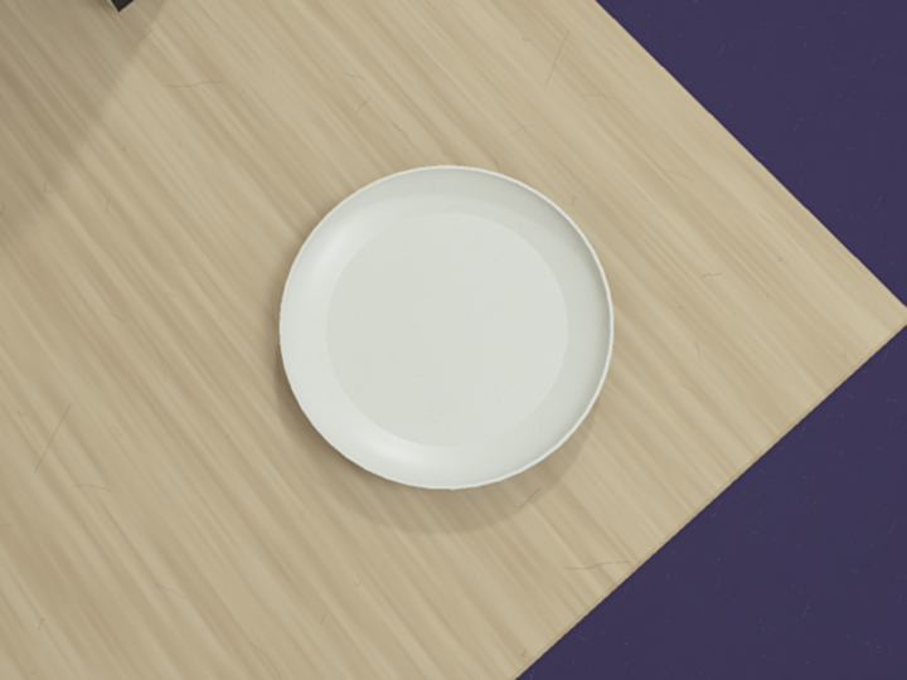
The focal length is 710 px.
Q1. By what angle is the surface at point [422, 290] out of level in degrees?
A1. 0

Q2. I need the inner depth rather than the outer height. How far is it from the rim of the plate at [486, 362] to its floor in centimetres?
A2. 1.1

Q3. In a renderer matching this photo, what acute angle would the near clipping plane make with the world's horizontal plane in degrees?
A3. 13

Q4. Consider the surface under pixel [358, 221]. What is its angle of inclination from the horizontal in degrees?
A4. 28

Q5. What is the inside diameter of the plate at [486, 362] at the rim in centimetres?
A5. 13.0

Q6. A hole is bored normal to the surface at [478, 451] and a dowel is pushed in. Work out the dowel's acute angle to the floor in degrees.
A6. 69

